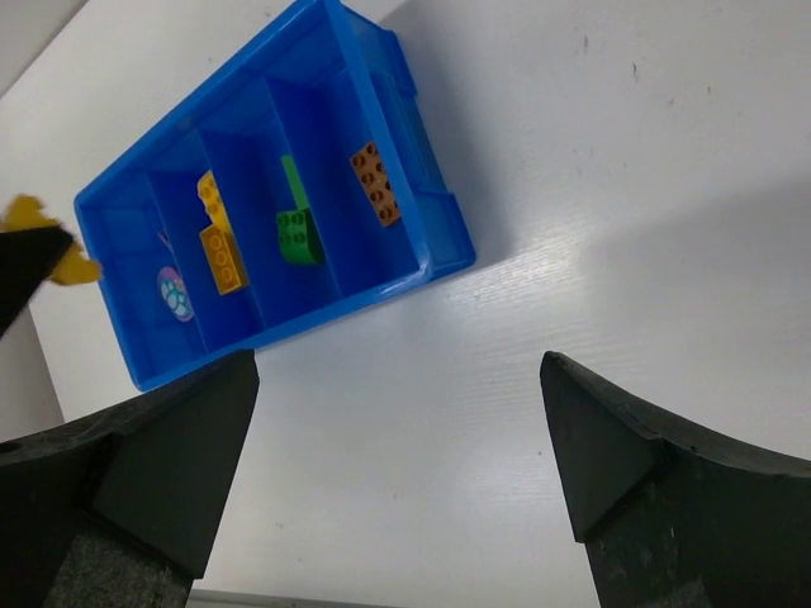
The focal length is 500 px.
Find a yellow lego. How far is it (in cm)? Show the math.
Pixel: (218, 243)
Endpoints: (212, 224), (234, 290)
Span in the image = √((234 - 212)² + (290 - 224)²) = 70 px
Actual span ≈ 6.4 cm
Depth = focal length · actual span / span in the image = 500 · 6.4 / 70 = 45.7 cm
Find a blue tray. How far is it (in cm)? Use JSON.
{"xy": [319, 88], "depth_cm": 40.5}
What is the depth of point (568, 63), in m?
0.320
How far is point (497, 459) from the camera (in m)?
0.387
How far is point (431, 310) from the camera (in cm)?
39.6
